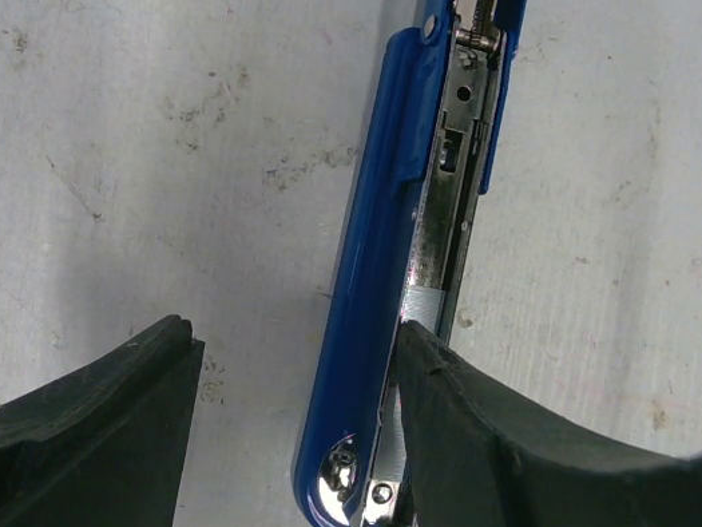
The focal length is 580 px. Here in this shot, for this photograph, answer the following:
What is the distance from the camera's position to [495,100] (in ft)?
0.517

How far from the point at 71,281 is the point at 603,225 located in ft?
0.549

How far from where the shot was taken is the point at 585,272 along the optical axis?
19.6 cm

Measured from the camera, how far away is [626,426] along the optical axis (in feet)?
0.667

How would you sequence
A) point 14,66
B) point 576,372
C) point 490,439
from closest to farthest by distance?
point 490,439
point 14,66
point 576,372

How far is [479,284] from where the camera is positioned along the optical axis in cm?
18.7

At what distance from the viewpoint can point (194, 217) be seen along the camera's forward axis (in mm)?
163

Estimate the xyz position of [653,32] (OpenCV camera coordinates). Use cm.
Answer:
(10.1, -7.7, 19.9)

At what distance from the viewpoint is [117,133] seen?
0.156 m

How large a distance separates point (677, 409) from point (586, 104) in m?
0.110

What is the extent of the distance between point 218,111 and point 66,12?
0.158 ft

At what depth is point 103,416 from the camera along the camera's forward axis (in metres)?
0.084

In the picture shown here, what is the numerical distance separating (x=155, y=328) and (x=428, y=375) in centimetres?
6.3

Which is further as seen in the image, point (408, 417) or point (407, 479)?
point (407, 479)

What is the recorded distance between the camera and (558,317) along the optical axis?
195mm

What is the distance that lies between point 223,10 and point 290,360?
103 millimetres

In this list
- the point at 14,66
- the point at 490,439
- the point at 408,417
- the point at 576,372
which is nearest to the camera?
the point at 490,439

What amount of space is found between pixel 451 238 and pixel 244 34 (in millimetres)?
83

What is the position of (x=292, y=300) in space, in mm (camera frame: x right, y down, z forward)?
(-18, 11, 171)

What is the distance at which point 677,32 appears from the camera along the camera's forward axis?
0.202 meters

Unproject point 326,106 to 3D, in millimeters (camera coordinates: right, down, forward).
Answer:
(-7, -46, 171)

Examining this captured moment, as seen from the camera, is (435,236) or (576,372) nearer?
(435,236)
